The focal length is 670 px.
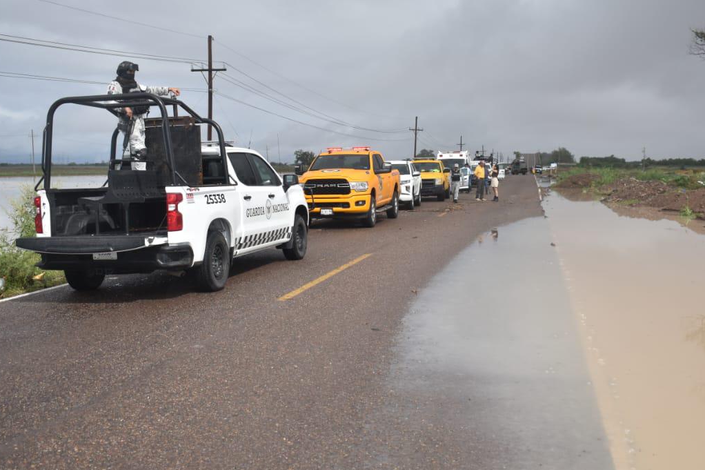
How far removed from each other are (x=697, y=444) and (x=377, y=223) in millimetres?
16318

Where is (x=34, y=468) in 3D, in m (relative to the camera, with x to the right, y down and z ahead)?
(-1.77, 1.30, 3.75)

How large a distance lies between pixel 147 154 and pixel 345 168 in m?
10.0

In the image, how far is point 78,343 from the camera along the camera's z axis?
645 cm

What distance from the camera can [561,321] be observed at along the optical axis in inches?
285

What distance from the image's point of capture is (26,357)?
5.97 meters

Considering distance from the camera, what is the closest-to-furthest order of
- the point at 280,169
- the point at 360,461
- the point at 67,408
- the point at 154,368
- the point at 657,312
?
the point at 360,461
the point at 67,408
the point at 154,368
the point at 657,312
the point at 280,169

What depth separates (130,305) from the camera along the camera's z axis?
27.2ft

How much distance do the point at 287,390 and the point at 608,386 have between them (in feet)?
8.15

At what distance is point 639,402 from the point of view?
15.8ft

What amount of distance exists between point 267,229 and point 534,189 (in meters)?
38.0

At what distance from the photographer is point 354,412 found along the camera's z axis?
458cm

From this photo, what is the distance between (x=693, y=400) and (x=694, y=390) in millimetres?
237

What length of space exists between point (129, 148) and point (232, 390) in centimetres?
540

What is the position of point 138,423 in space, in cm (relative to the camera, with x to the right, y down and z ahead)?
(-140, 123, 439)

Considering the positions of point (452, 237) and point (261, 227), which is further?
point (452, 237)

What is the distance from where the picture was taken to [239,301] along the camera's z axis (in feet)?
27.5

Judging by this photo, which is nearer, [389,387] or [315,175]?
[389,387]

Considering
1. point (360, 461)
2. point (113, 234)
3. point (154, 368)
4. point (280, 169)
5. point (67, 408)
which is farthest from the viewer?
point (280, 169)

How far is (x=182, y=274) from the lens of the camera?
10606mm

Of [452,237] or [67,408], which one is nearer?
[67,408]

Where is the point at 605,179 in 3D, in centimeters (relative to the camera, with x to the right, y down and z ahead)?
(1756, -383, 4657)

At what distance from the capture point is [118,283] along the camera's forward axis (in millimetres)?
9970
